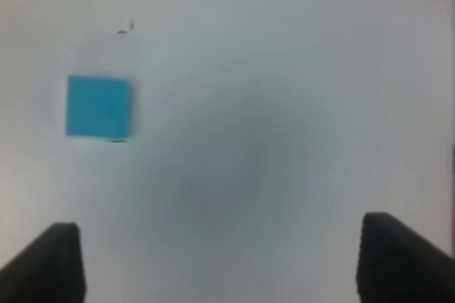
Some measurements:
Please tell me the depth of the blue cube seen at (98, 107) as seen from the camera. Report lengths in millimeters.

328 millimeters.

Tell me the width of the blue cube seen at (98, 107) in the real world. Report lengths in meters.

0.042 meters.

